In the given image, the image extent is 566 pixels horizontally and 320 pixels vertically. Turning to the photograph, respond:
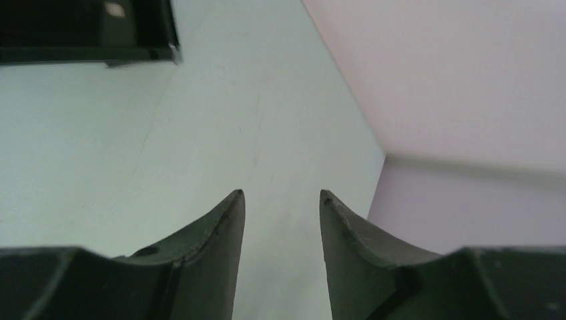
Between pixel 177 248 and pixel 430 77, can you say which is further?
pixel 430 77

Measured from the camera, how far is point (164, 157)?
0.315 metres

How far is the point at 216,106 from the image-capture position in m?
0.361

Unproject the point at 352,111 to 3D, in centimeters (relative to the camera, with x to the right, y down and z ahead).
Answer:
(15.7, -11.5, 66.4)

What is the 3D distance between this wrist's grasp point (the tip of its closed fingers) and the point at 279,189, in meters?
0.339

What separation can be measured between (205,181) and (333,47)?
1.120 feet

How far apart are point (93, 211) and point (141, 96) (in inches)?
4.70

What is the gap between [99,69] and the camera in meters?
0.254

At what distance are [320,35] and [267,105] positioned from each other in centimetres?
18.4

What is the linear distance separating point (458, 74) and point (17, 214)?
58.6 cm

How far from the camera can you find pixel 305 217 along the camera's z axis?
56.3 cm

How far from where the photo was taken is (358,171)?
736 mm

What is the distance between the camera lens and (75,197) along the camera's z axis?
0.830 feet

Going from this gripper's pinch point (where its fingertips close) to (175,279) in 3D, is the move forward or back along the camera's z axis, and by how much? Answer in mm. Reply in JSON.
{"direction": "back", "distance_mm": 97}

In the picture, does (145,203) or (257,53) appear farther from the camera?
(257,53)

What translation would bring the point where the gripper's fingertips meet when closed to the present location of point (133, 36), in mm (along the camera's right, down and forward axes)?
(-128, -125, 95)

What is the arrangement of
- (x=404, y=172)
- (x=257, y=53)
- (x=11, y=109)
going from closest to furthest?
(x=11, y=109) → (x=257, y=53) → (x=404, y=172)

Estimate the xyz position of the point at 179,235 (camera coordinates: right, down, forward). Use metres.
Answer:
(-0.032, 0.023, 0.088)

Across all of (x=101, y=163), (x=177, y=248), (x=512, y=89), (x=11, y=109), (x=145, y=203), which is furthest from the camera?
(x=512, y=89)

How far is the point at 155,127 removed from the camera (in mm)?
302

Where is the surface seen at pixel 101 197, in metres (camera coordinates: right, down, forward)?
(-0.174, 0.035, 0.270)

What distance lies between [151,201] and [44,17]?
0.601 ft

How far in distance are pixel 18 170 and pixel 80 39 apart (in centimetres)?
11.2

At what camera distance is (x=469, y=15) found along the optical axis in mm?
376

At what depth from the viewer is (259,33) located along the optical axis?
1.316ft

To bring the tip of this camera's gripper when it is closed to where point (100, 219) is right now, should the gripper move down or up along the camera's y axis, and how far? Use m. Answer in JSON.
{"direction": "down", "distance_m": 0.037}
